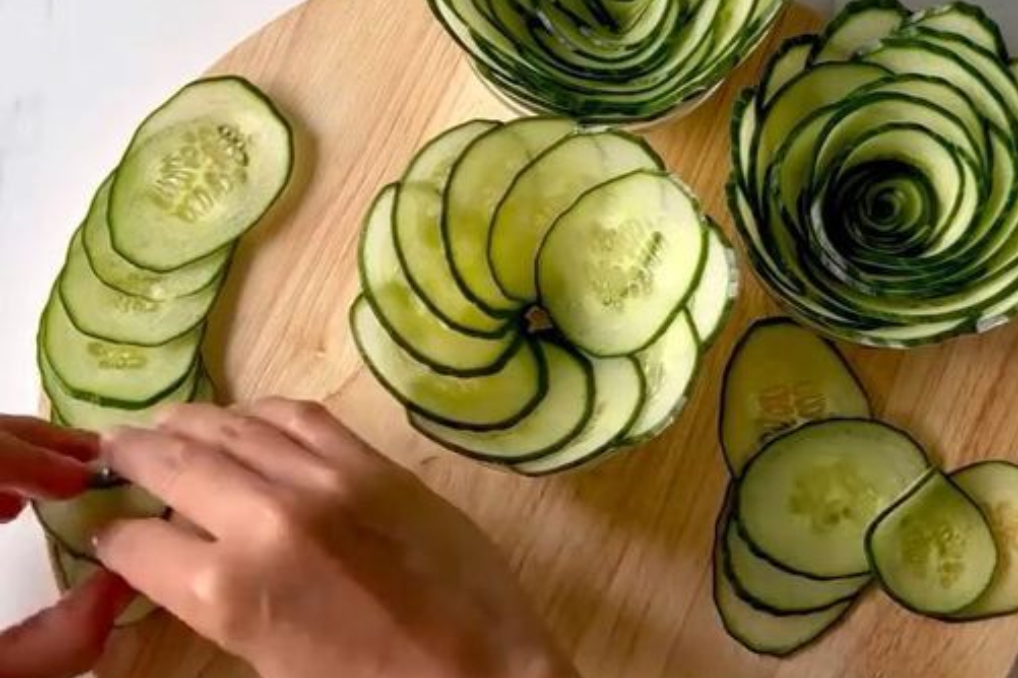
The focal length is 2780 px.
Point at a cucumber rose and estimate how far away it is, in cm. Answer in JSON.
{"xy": [537, 293], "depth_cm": 82.2}
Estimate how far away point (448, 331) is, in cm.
81.1
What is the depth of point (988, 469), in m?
0.831
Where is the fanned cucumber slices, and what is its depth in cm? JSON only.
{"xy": [151, 281], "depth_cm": 84.5}
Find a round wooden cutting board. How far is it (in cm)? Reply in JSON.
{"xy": [582, 563], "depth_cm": 83.6}
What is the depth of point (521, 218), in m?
0.819
